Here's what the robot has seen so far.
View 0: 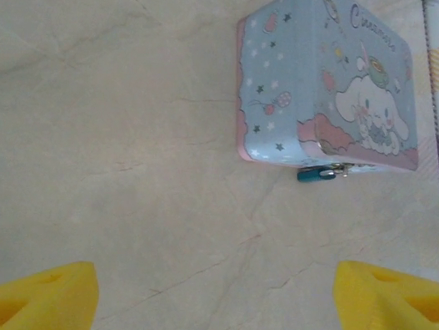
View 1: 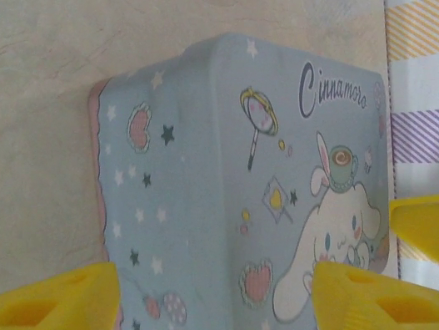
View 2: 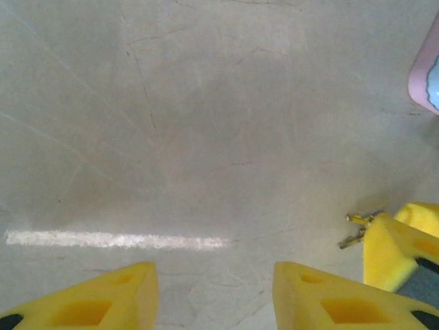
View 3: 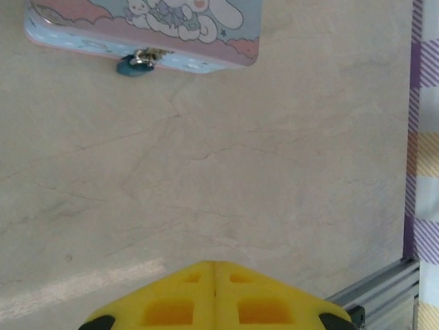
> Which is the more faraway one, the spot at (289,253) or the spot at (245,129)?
the spot at (289,253)
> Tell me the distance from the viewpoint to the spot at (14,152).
about 24.5 cm
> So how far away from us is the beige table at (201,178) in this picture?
about 34.8 cm
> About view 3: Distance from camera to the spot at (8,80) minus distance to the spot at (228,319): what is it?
about 17.4 cm
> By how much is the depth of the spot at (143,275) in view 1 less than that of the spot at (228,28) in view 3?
13.4 cm
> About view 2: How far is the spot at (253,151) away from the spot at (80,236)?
about 6.8 cm
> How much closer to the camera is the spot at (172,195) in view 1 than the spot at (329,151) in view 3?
36.5 cm
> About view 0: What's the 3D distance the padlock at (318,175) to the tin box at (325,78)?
about 10.7 cm
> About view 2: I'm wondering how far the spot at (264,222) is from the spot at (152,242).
about 4.8 cm
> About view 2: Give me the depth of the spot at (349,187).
about 15.4 cm
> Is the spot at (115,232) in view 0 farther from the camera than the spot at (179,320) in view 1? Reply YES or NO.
YES
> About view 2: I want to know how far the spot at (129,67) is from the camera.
about 9.5 cm
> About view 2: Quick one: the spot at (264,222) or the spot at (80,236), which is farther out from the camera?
the spot at (264,222)
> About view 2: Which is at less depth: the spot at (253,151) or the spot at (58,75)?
the spot at (58,75)
